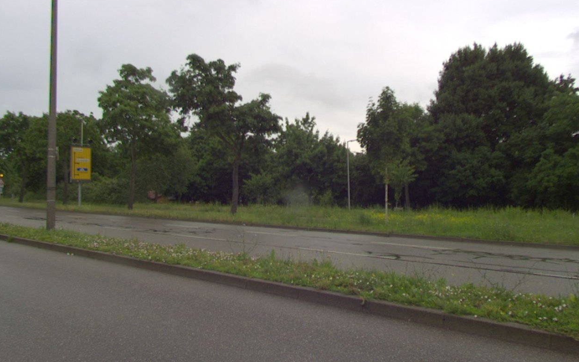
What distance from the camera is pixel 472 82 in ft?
129

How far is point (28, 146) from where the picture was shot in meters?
50.1

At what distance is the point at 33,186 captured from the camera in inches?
2717

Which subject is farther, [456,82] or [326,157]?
[326,157]

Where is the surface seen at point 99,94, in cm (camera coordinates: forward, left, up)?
(3375, 1379, 611)

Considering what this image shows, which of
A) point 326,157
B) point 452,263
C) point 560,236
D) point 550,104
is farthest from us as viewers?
point 326,157

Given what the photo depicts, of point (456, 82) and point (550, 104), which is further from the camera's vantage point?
point (456, 82)

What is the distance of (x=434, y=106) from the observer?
137 feet

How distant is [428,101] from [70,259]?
124 feet

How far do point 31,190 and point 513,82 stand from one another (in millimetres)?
64014

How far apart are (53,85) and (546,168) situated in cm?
3080

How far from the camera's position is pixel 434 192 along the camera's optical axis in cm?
4028

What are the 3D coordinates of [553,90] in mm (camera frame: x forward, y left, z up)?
(36852, -20904, 7022)

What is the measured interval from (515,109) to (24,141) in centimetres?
4311

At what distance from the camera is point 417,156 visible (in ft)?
126

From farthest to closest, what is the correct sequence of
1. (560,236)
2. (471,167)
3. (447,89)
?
(447,89), (471,167), (560,236)

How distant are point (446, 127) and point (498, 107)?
436cm

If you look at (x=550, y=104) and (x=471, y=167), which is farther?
(x=471, y=167)

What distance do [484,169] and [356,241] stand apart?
24.8 metres

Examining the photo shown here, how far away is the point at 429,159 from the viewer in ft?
143

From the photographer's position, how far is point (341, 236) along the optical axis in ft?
60.1

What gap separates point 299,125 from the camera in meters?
51.8

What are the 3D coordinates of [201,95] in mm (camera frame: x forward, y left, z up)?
(25737, 4888, 4606)
